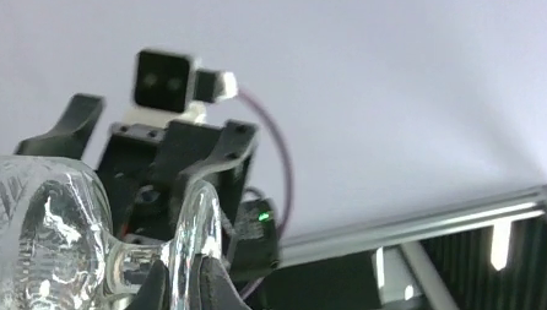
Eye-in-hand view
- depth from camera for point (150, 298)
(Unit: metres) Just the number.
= 0.105
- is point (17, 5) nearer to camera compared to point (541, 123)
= Yes.
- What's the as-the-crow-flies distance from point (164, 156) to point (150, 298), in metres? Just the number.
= 0.234
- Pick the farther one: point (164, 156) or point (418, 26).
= point (418, 26)
